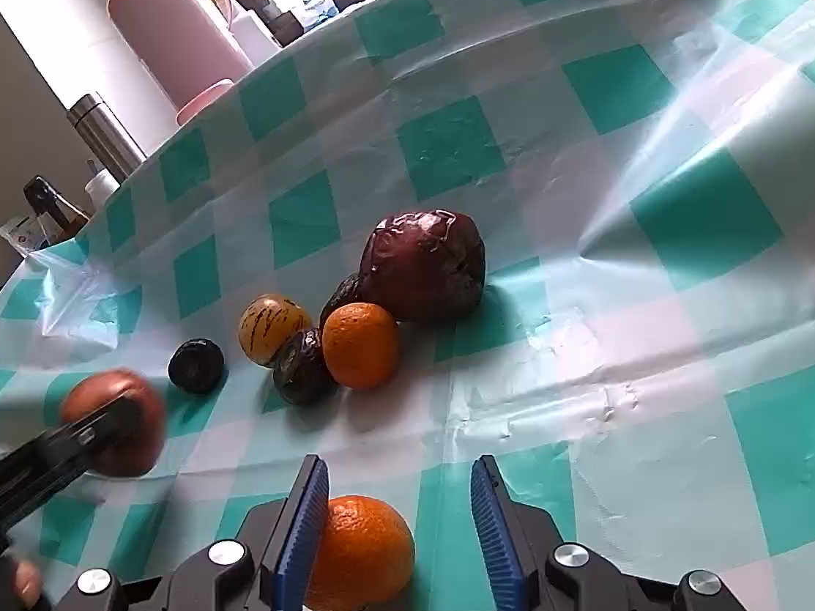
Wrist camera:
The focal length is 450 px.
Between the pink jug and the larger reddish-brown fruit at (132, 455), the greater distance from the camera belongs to the pink jug.
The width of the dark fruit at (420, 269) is 6.0 cm.
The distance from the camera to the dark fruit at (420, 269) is 19.4 cm.
